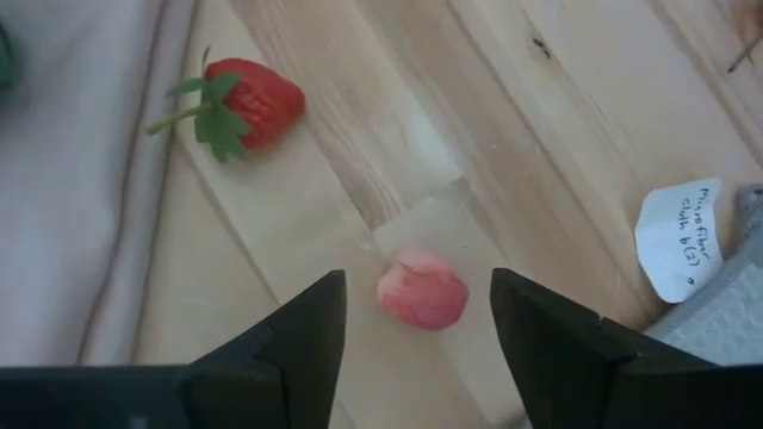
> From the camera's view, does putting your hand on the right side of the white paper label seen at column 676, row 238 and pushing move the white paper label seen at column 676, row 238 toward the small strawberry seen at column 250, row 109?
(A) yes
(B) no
A
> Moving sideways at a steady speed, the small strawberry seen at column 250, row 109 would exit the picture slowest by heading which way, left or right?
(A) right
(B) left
A
